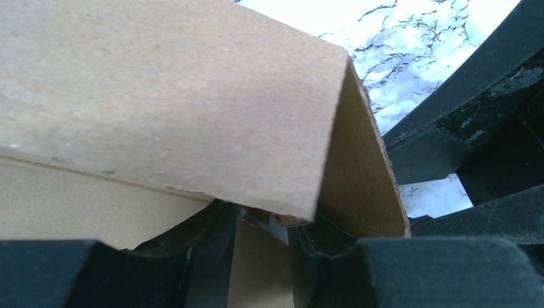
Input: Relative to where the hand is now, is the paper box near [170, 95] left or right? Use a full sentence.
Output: To line up with the paper box near [170, 95], the gripper must shift left.
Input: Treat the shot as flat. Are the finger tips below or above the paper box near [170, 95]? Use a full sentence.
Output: In the shot, the finger tips are below the paper box near [170, 95].
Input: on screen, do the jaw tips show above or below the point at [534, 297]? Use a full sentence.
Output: The jaw tips appear above the point at [534, 297] in the image.
